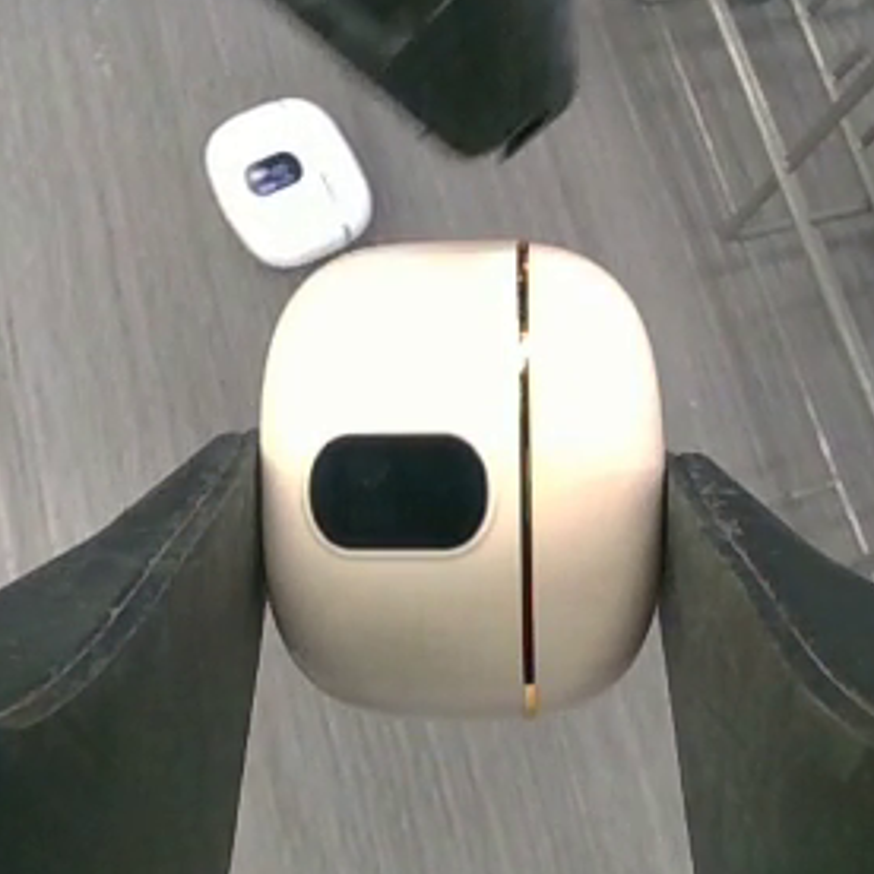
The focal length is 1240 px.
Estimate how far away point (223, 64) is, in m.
0.421
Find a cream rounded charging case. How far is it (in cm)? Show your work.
Location: (460, 400)
Endpoints: (462, 245), (462, 714)
Span in the image = 714 - 245 = 469 px
Physical span ≈ 5.2 cm
Depth = focal length * physical span / span in the image = 1240 * 5.2 / 469 = 13.7 cm
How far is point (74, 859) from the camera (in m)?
0.073
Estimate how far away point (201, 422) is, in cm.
38.3
